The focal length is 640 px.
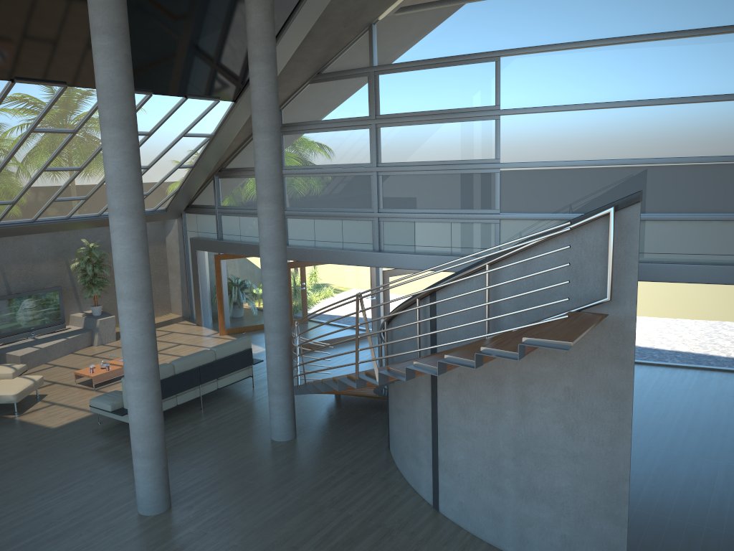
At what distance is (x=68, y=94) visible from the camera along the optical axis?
965cm

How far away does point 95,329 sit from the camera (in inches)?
583

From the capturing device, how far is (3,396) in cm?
1052

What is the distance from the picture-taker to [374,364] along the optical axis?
5.67m

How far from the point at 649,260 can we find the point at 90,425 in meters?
9.33

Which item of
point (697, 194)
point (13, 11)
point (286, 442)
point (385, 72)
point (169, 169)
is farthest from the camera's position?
point (169, 169)

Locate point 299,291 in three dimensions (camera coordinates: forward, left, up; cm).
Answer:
(1367, 146, -35)

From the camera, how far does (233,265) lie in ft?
50.1

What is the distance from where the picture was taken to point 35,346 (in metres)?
13.6

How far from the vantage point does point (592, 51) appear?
33.1 feet

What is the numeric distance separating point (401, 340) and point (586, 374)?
5.62ft

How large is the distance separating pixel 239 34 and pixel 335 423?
6.35 meters

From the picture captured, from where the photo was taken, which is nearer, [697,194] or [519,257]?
[519,257]

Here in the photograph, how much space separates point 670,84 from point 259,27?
20.4ft

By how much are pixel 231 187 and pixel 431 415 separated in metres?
9.55

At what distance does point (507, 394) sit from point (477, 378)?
0.38 m

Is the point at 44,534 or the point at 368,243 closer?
the point at 44,534

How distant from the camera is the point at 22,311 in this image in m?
14.0

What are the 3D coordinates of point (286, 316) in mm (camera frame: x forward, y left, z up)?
(9034, 1146, -576)

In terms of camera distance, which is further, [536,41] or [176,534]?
[536,41]

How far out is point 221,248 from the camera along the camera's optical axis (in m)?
15.2

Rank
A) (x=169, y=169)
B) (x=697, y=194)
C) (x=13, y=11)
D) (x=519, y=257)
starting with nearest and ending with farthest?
(x=519, y=257)
(x=13, y=11)
(x=697, y=194)
(x=169, y=169)

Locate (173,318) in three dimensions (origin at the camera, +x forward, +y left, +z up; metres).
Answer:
(17.41, 5.29, -1.17)
